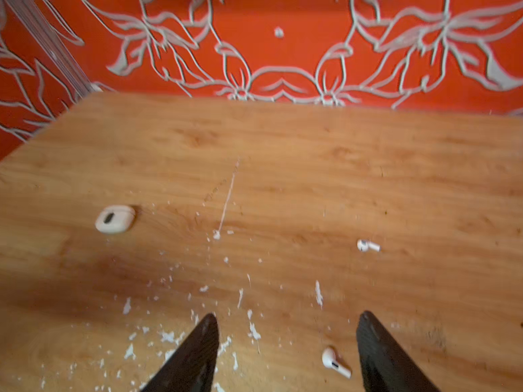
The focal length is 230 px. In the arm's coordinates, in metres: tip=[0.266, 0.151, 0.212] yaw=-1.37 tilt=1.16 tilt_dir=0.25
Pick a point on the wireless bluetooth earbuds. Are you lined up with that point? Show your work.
Wireless bluetooth earbuds: pixel (335, 362)
Going straight down, the gripper lands at: (306, 367)
Error right in the picture ≈ 0.031 m
Error up in the picture ≈ 0.003 m
Picture right, in the arm's axes = (cos(yaw), sin(yaw)) = (cos(-1.37), sin(-1.37)) = (0.199, -0.980)
Picture up, in the arm's axes = (-sin(yaw), cos(yaw)) = (0.980, 0.199)
Move = error right × picture right + error up × picture up = 0.031 × (0.199, -0.980) + 0.003 × (0.980, 0.199) = (0.009, -0.030) m
New position = tip + move = (0.266, 0.151) + (0.009, -0.030) = (0.275, 0.121) m
Distance to move = √(0.009² + (-0.030)²) = 0.031 m
Lined up (within 0.02 m)? 0.031 ≥ 0.02, so no
